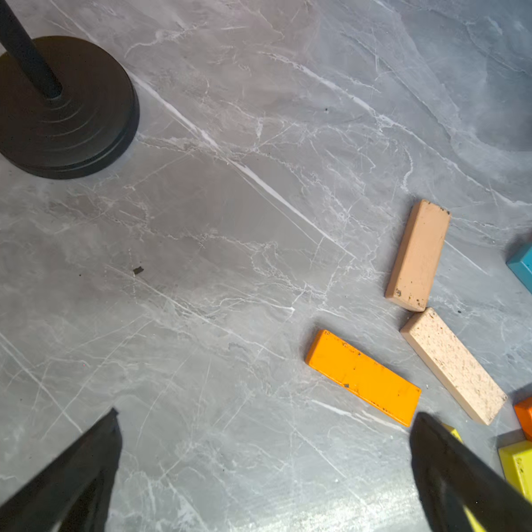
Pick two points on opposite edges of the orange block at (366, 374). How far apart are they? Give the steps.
Physical size ≈ 2.8 cm
Edge pixels: (354, 394), (375, 360)
Apparent size = √((375 − 354)² + (394 − 360)²) = 40 px
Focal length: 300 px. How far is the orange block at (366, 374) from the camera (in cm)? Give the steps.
Depth = focal length × physical size ÷ apparent size = 300 × 2.8 ÷ 40 = 21.0 cm
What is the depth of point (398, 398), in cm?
22.0
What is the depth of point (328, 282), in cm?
24.7
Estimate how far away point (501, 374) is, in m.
0.250
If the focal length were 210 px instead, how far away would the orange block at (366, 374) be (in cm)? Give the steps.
Depth = focal length × physical size ÷ apparent size = 210 × 2.8 ÷ 40 = 14.7 cm
